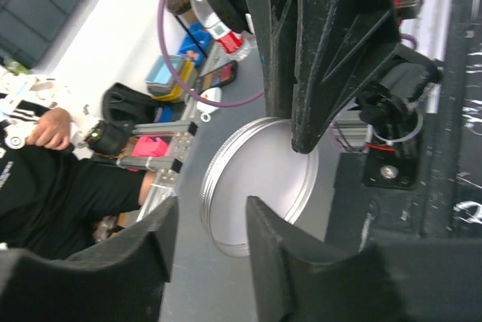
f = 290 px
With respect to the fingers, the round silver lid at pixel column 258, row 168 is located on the right.
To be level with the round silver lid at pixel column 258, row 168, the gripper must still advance 0.017 m.
